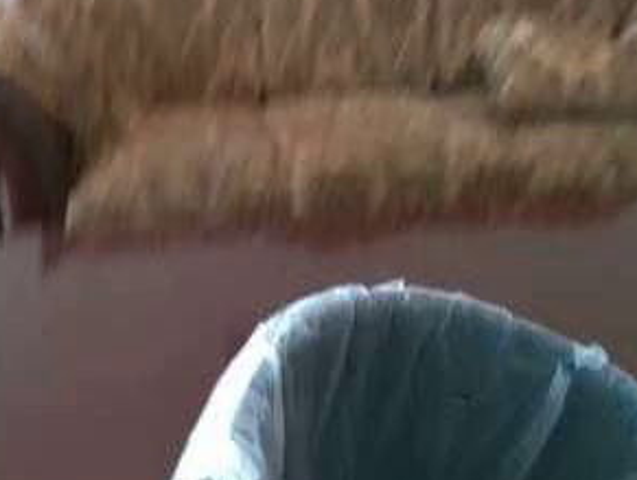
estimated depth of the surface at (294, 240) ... 1181 mm
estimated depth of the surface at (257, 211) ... 1651 mm
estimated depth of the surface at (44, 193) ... 1590 mm
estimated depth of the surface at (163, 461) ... 681 mm
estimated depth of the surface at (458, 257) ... 1150 mm
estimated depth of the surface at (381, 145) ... 1769 mm
